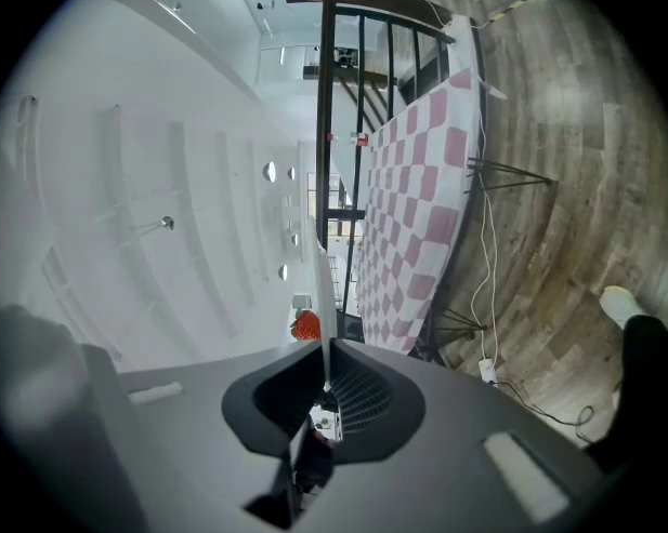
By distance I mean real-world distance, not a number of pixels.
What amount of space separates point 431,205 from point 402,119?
369 millimetres

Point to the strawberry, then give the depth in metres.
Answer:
[304,325], 0.168 metres

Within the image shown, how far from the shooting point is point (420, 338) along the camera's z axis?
1375 mm

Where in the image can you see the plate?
(326, 304)

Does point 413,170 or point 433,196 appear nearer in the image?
point 433,196

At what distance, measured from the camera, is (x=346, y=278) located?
134.7 cm

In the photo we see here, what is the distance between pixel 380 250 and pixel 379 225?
0.393 feet

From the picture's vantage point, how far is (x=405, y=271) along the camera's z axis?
510 millimetres

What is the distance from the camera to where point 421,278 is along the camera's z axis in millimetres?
445

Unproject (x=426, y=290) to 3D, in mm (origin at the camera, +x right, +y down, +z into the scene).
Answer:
(278, 73, 459)

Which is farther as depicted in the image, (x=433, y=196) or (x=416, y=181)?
(x=416, y=181)

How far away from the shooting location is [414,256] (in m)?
0.454

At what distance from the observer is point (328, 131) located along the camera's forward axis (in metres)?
0.803

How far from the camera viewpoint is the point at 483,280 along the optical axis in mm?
900

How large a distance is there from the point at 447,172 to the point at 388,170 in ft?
1.180

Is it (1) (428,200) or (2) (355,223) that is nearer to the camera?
(1) (428,200)

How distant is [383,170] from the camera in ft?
2.138

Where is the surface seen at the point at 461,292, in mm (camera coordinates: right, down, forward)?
(1000, 208, 1099)

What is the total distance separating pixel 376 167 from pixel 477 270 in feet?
3.230
